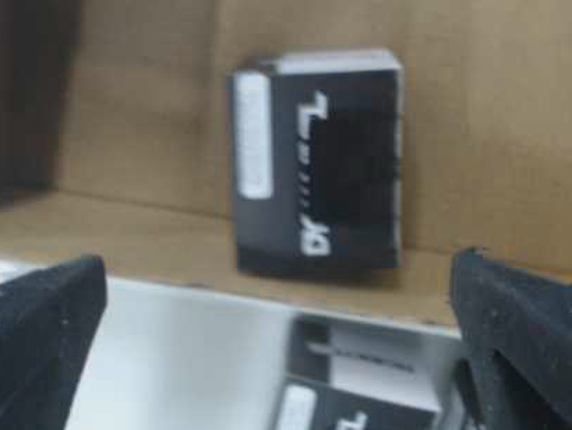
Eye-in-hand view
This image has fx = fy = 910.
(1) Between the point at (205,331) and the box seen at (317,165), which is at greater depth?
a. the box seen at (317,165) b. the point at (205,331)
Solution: b
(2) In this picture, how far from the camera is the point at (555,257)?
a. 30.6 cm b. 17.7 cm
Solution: a
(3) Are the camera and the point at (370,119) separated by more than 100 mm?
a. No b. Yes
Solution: b
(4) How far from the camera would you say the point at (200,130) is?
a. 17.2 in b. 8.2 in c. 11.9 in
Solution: c
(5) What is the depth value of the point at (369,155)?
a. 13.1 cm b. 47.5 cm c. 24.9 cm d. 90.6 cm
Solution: c
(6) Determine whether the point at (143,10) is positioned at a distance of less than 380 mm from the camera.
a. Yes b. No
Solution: a
